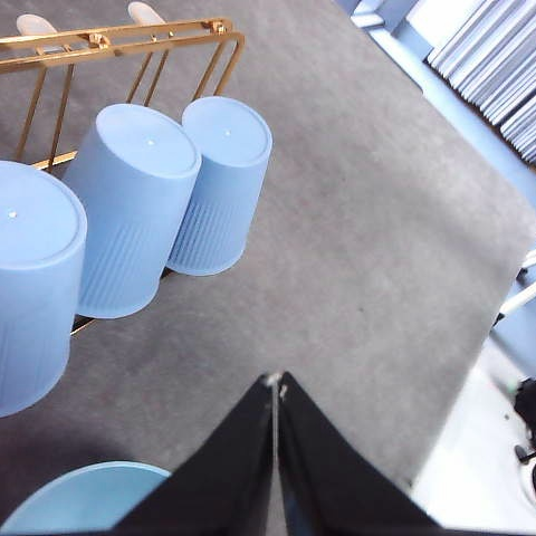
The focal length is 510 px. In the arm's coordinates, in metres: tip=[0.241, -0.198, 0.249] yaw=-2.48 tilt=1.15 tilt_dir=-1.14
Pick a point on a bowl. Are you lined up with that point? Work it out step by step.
Bowl: pixel (88, 496)
Where the gripper would land if lowered straight down: below the picture
Error right in the picture ~ -0.016 m
Error up in the picture ~ 0.029 m
Picture right, in the arm's axes = (cos(yaw), sin(yaw)) = (cos(-2.48), sin(-2.48)) = (-0.789, -0.614)
Picture up, in the arm's axes = (-sin(yaw), cos(yaw)) = (0.614, -0.789)
Move = error right * picture right + error up * picture up = -0.016 * (-0.789, -0.614) + 0.029 * (0.614, -0.789) = (0.030, -0.013) m
Goal = tip + move = (0.241, -0.198) + (0.030, -0.013) = (0.271, -0.211) m
Length of the move = sqrt(0.030**2 + (-0.013)**2) = 0.033 m
Lined up (within 0.02 m)? 0.033 >= 0.02, so no
